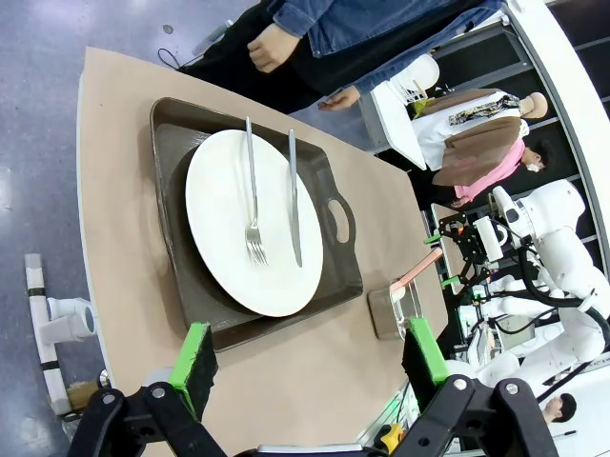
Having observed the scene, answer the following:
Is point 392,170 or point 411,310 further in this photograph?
point 392,170

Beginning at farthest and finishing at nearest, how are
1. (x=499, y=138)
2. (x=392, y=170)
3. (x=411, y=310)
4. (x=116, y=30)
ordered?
(x=499, y=138) → (x=116, y=30) → (x=392, y=170) → (x=411, y=310)

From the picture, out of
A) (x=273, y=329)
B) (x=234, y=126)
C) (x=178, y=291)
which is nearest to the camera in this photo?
(x=178, y=291)

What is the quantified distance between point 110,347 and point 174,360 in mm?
71

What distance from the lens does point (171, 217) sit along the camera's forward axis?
1.175 ft

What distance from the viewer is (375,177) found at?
0.935 m

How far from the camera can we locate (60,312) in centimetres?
87.4

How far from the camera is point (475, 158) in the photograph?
6.031 ft

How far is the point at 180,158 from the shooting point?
1.280 ft

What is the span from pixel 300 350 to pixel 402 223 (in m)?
0.657

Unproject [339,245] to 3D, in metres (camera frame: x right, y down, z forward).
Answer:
(0.066, 0.021, 0.633)

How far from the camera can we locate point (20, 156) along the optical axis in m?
0.884

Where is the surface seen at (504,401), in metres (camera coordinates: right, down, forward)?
(0.064, 0.053, 0.088)

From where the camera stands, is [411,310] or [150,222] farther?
[411,310]

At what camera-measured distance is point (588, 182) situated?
3.135 m

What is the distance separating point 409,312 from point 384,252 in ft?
0.520

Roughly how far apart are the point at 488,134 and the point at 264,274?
1.828 meters

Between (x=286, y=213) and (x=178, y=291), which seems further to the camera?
(x=286, y=213)

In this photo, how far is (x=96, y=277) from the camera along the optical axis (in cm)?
26.9

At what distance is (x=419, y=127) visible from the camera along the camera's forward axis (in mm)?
2072

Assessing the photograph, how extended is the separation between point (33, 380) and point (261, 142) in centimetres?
100.4

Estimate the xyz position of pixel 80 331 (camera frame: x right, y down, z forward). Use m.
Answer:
(-0.629, 0.276, 0.806)

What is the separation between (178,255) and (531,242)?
1.991 feet
